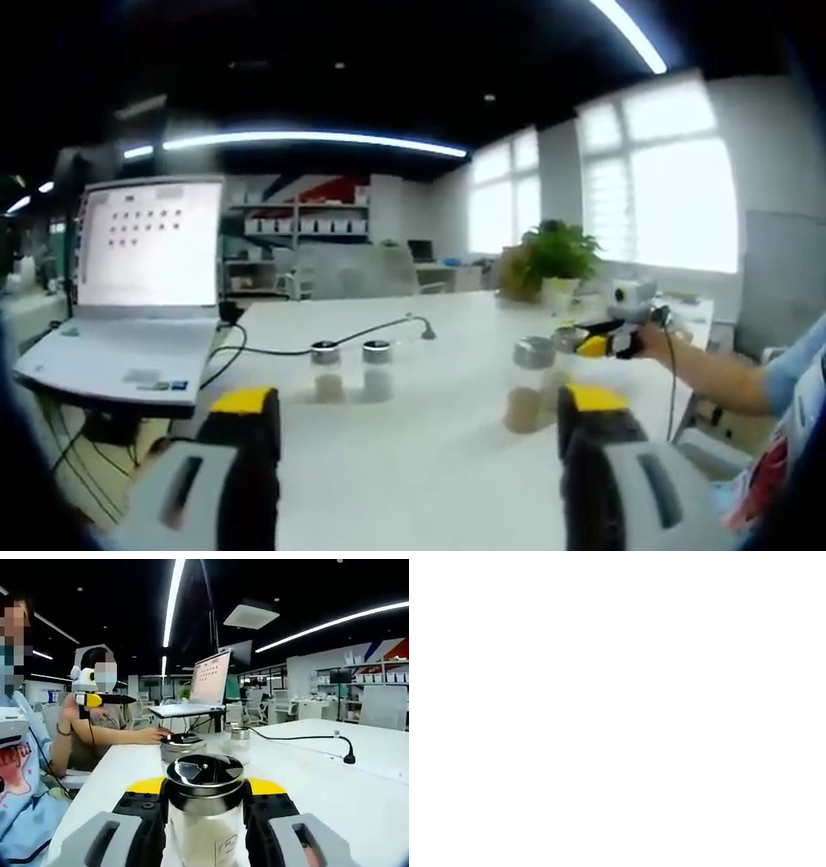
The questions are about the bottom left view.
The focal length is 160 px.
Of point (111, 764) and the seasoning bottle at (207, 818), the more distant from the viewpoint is point (111, 764).
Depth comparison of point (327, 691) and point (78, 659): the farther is point (327, 691).
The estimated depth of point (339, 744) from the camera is 414 mm.
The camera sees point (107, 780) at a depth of 283 mm.
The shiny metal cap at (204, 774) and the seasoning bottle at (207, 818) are 31 mm apart.
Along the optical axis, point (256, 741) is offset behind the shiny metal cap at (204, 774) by 470 mm.
